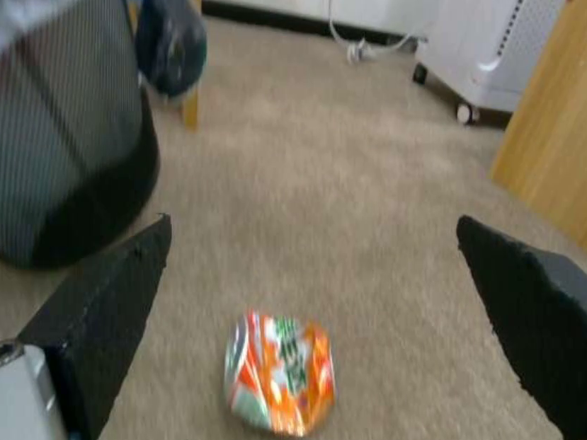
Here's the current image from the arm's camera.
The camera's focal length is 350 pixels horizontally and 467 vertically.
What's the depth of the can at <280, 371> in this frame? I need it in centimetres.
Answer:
31.7
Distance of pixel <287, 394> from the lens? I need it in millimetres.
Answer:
306
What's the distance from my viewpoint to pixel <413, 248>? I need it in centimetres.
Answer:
54.5
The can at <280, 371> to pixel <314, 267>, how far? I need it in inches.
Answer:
6.4
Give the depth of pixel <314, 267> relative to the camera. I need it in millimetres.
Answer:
464
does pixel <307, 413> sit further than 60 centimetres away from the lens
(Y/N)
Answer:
N
